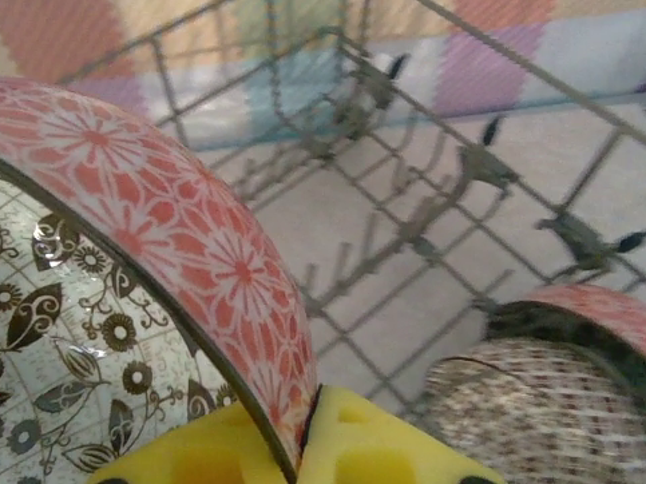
Q1. Can you estimate how far the surface at (594, 119) is from the surface at (543, 312)? In centimeters, please.
A1. Approx. 31.4 centimetres

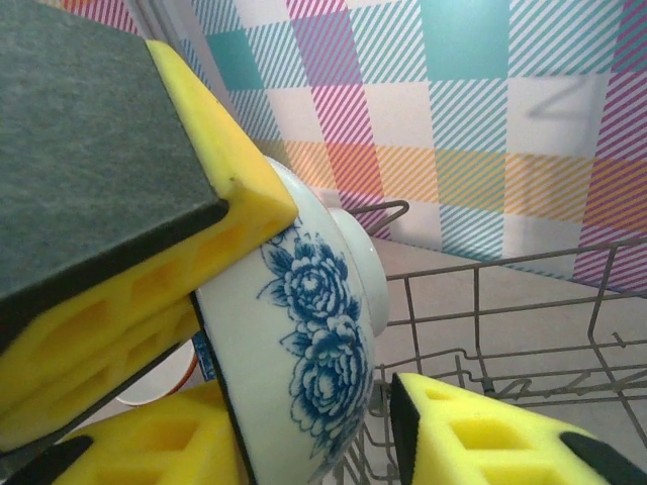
Q2. Can you estimate how far the surface at (500, 128) is from the surface at (19, 100)? In centimeters, please.
A2. Approx. 48.0 centimetres

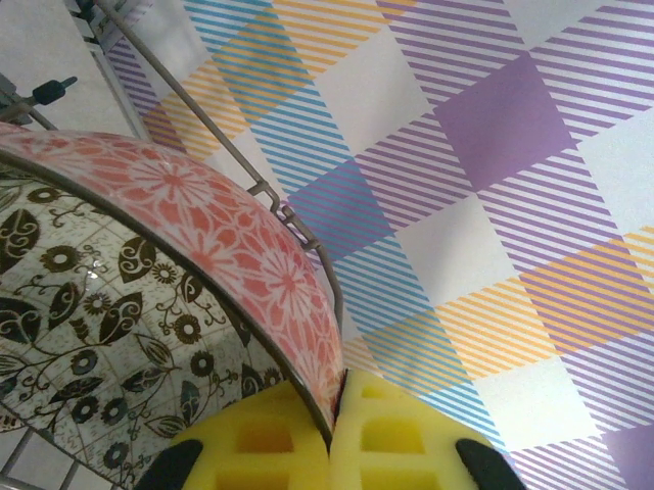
Q3. Can you estimate how far the surface at (217, 455) is from the surface at (123, 265)? In centimeters, please.
A3. Approx. 9.4 centimetres

